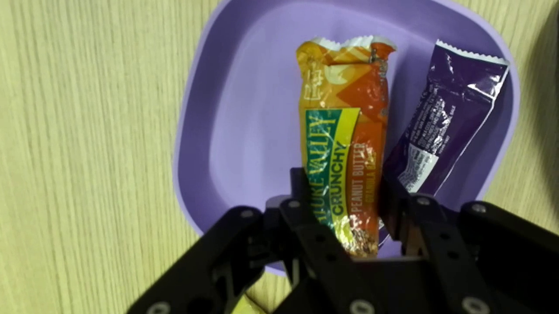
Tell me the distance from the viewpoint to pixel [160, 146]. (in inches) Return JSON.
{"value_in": 8.6}

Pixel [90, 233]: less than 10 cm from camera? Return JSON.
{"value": false}

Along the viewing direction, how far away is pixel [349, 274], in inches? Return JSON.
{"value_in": 3.1}

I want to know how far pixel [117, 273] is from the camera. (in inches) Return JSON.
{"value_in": 9.9}

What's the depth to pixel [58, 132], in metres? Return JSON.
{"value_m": 0.217}

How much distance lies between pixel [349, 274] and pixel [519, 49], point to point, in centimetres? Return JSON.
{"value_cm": 19.7}

